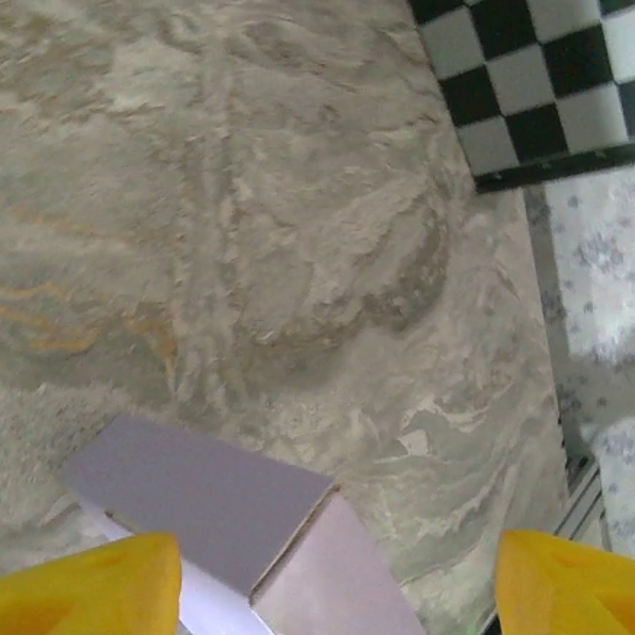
Prompt: If the gripper were to line up with the paper box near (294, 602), would it shift left or right?
Response: It's left for the paper box.

Prompt: In the direction the gripper is pointing, how far off is the paper box?
Response: Roughly 35 millimetres ahead of the tips.

